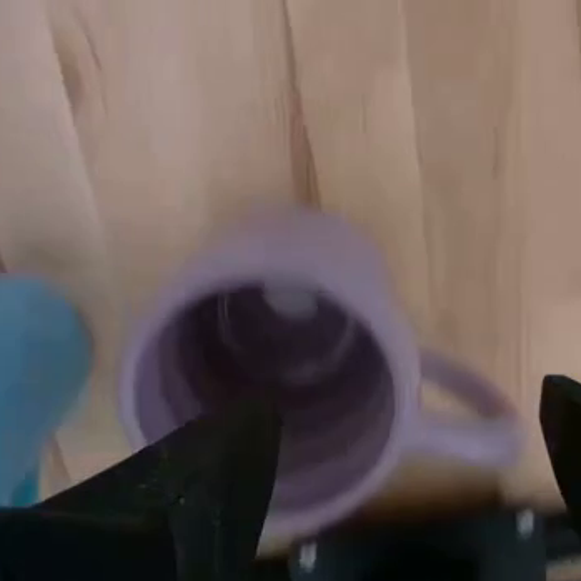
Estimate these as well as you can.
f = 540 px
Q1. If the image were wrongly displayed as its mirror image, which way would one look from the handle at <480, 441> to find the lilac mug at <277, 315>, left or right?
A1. right

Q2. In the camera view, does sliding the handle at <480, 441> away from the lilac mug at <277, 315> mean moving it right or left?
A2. right

